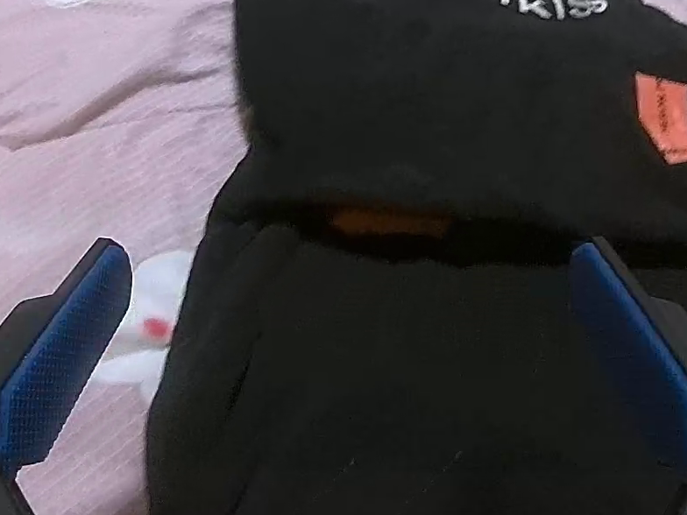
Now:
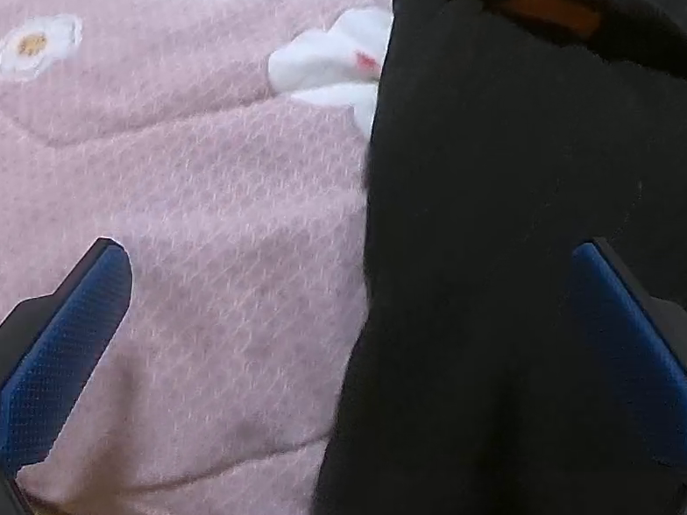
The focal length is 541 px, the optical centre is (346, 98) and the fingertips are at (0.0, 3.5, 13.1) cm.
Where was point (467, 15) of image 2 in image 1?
[276, 252]
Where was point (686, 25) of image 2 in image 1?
[566, 206]
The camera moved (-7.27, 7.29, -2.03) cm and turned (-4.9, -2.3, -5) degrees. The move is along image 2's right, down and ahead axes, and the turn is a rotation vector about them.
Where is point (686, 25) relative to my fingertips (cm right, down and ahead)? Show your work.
In image 1: (566, 206)
Lens distortion: too large to triangulate
Depth by eye: about 23.2 cm
Right of the camera: about 17.2 cm
Down from the camera: about -3.6 cm
Offset = (right, down, depth) - fingertips = (17.2, -3.6, 23.2) - (0.0, 3.5, 13.1) = (17.2, -7.1, 10.1) cm
Between the fingers? no
